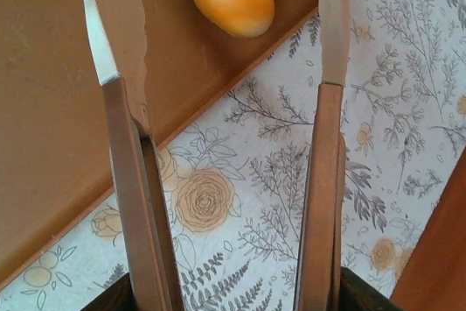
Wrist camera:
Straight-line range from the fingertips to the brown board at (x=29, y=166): 12.7 centimetres.
